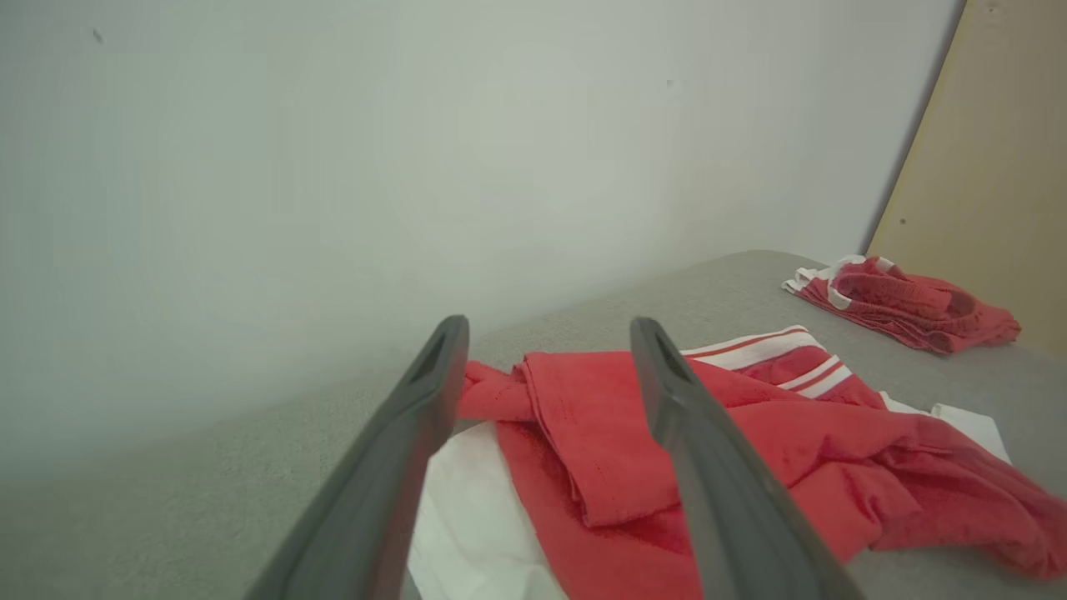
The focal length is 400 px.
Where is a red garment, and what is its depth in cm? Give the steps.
Position in the image: (913, 307)
Opposite edges: (890, 334), (915, 276)
Size in the image = sqrt((915 - 890)**2 + (334 - 276)**2) = 63 px
Physical size ~ 5.8 cm
Distance from the camera = focal length * physical size / size in the image = 400 * 5.8 / 63 = 36.8 cm
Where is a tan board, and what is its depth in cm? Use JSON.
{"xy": [972, 227], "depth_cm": 85.0}
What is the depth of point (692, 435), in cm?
7.8
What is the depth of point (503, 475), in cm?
22.1
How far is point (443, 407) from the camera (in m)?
0.09
